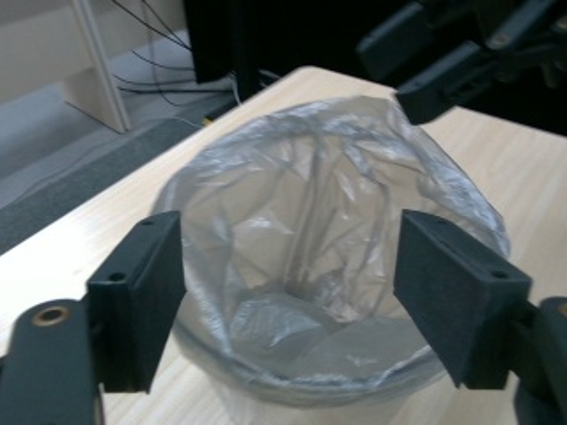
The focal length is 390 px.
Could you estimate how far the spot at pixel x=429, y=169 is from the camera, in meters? Estimated at 0.205 m.
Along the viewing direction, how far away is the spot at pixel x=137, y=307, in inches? Roughly 2.8 in from the viewpoint.
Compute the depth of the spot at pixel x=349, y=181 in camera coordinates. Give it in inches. Roughly 9.3 in from the viewpoint.
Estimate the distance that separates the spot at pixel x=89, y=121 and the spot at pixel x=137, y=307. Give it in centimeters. 203.1 cm
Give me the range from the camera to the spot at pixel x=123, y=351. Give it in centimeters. It's 7.0 cm away.
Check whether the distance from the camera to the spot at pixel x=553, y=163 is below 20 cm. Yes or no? No
